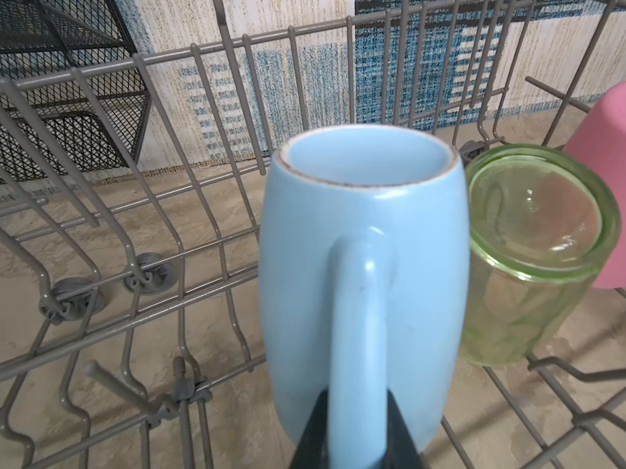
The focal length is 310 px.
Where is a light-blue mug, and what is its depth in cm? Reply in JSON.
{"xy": [364, 220], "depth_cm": 7.7}
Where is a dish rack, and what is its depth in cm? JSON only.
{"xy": [70, 297], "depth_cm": 23.1}
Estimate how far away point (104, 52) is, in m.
0.281
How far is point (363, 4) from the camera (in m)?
0.345
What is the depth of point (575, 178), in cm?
13.2
